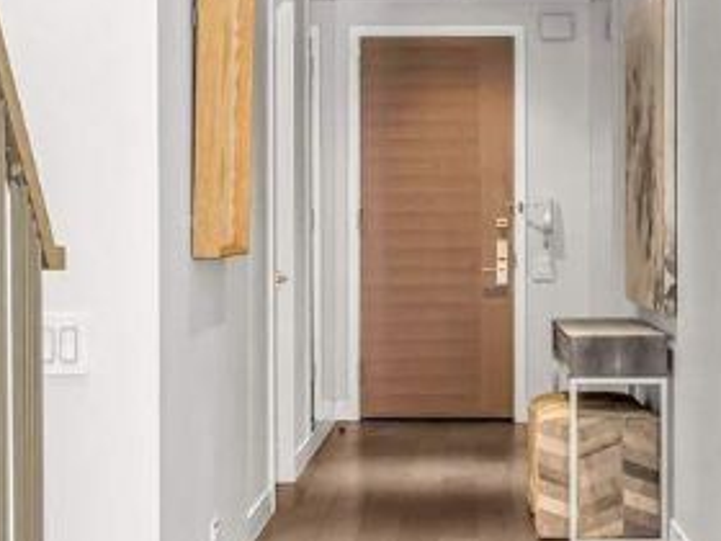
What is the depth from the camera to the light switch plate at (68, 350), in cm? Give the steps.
Edge pixels: (65, 313), (65, 378)
Actual size across the view: about 12.7 cm
Apparent size = 378 - 313 = 65 px
Focal length: about 1750 px
Distance from the camera = focal length * actual size / apparent size = 1750 * 12.7 / 65 = 341.9 cm
